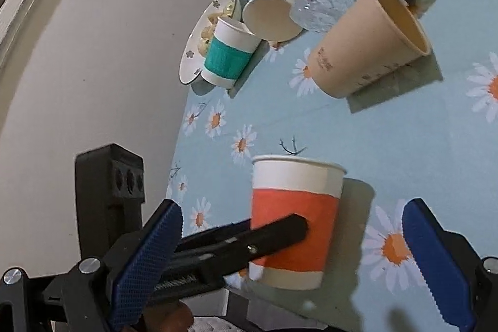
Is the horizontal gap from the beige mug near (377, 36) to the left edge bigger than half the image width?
yes
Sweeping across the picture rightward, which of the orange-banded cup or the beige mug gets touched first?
the orange-banded cup
